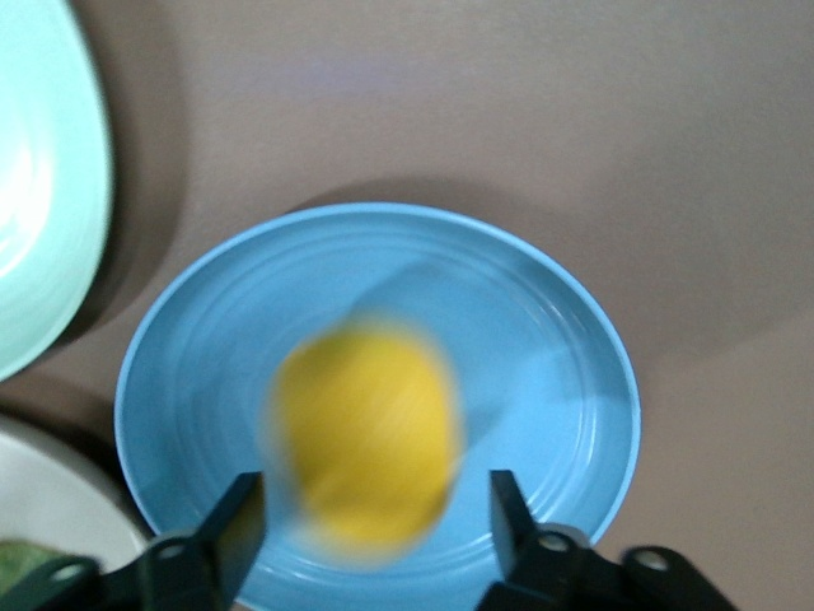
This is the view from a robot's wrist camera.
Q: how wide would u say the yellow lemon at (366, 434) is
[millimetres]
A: 83 mm
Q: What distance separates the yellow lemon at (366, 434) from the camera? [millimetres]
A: 201 mm
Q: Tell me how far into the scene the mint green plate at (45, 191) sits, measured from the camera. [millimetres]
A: 173 mm
